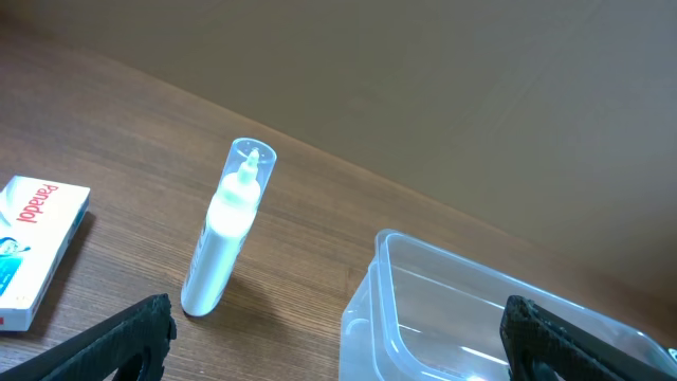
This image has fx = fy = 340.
What depth does the camera see the bottle at column 250, row 163 at in inches?
8.7
nearer the camera? the white box at column 43, row 205 or the container at column 424, row 311
white box
Not the length, the width: how wide is the bottle at column 250, row 163 in inches?
1.0
